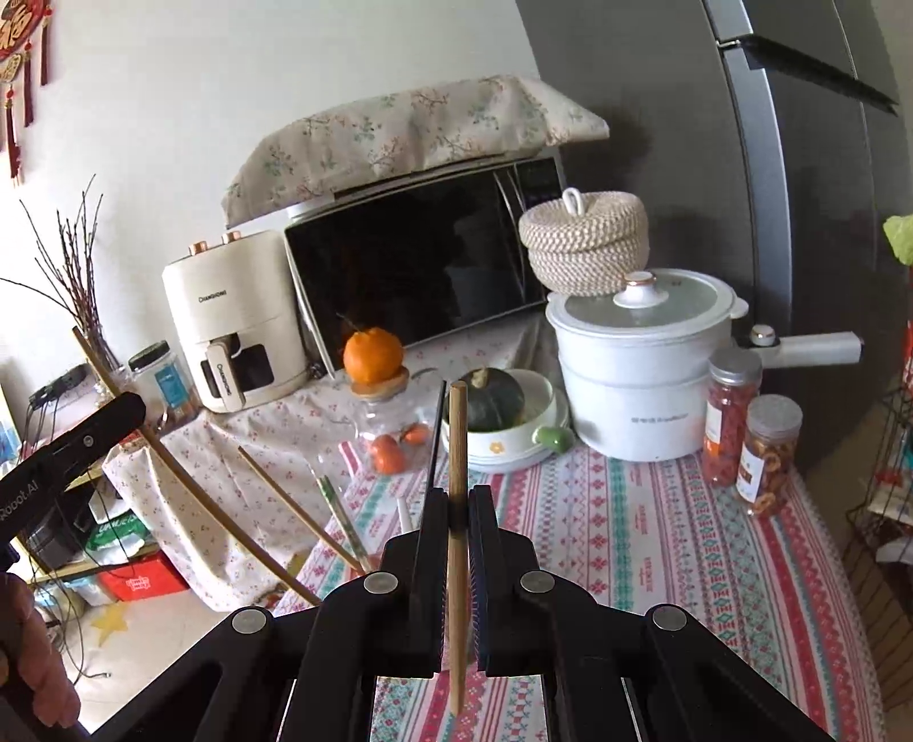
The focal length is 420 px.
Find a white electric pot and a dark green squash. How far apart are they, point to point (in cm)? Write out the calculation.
White electric pot: pixel (635, 349), depth ≈ 39.9 cm
Dark green squash: pixel (496, 400), depth ≈ 52.4 cm
Gap across the image ≈ 14.3 cm
Depth gap = 52.4 − 39.9 = 12.5 cm
Distance = √(gap across the image² + depth gap²) = √(14.3² + 12.5²) = 19.0 cm
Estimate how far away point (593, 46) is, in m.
0.60
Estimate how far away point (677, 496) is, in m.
0.42
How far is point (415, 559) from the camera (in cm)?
8.6
